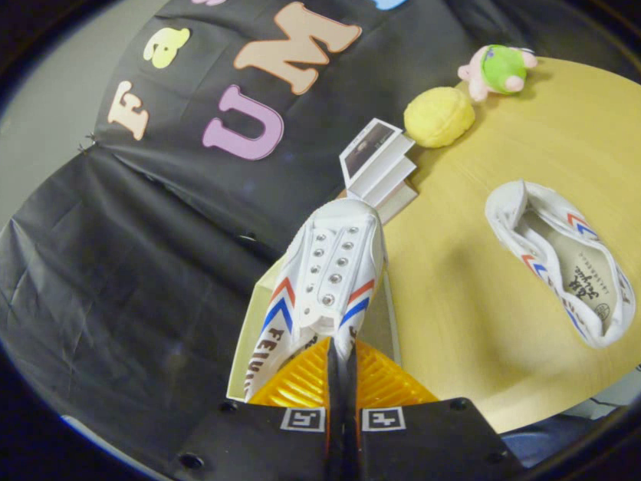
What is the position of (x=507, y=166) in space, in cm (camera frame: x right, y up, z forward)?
(28.8, 13.5, 29.9)

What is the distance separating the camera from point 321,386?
9.0cm

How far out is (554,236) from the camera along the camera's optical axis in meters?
0.175

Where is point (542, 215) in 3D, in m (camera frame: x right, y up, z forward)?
(0.231, 0.031, 0.187)

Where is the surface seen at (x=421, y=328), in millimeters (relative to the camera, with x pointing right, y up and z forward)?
(131, -135, 295)

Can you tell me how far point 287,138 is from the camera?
3.087 feet

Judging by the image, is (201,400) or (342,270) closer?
(342,270)

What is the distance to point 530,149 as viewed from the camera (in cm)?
26.3

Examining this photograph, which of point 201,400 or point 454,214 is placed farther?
point 201,400

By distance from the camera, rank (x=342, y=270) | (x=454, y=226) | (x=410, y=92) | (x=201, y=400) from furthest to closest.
1. (x=410, y=92)
2. (x=201, y=400)
3. (x=454, y=226)
4. (x=342, y=270)

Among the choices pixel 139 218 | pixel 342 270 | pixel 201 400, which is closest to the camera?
pixel 342 270

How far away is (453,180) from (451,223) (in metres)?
0.112

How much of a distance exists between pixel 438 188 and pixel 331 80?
66.1 centimetres

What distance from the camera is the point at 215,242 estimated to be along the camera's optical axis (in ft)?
3.537

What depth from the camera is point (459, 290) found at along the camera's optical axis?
27.6cm

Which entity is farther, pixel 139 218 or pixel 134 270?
pixel 139 218

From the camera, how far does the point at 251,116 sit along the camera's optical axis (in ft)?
2.886

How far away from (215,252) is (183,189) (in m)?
0.402

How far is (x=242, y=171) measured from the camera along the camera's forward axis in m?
1.053

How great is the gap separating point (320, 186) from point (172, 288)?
78.9cm

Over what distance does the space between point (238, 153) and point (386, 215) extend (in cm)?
79.5

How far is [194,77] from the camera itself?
73.9cm

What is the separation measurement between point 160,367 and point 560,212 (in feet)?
3.489
